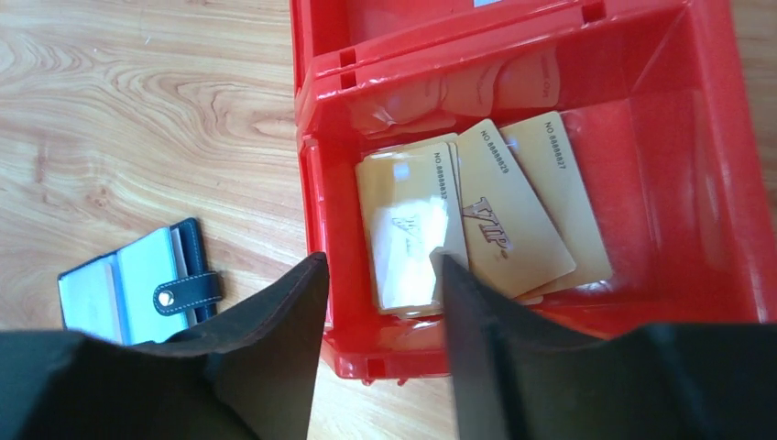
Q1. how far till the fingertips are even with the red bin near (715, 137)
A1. 1.0 centimetres

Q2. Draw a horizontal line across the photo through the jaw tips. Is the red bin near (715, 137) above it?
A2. yes

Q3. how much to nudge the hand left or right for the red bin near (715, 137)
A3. 10.3 centimetres to the right

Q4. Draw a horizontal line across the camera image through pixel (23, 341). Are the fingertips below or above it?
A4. above

